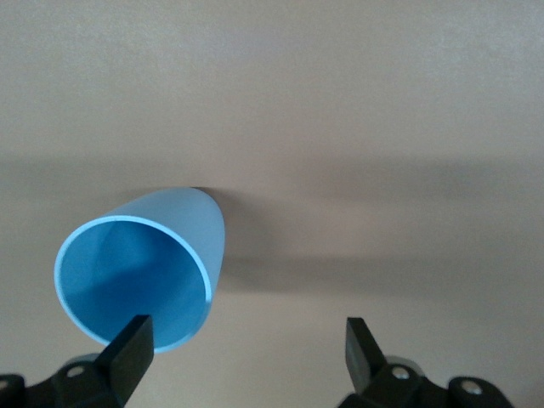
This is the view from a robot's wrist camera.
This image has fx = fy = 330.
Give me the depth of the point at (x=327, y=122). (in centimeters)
Along the camera's viewing axis, the point at (x=327, y=122) is 23.7 cm out.
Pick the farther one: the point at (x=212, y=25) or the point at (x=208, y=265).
Of the point at (x=212, y=25) and the point at (x=208, y=265), the one farther from the camera is the point at (x=212, y=25).
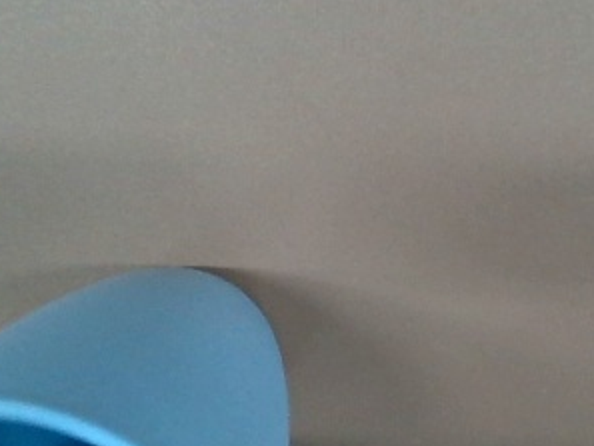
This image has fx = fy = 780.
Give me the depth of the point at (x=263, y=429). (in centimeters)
Along the camera's viewing axis, the point at (x=263, y=429) is 15.3 cm out.
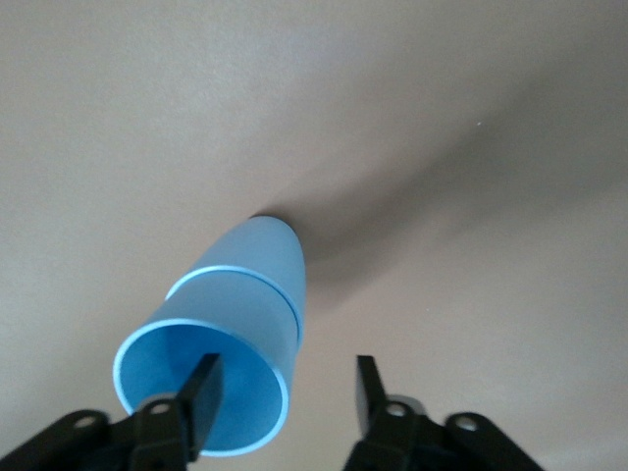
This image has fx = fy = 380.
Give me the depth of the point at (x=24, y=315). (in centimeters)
Along the camera's viewing axis, the point at (x=24, y=315) is 35.1 cm out.
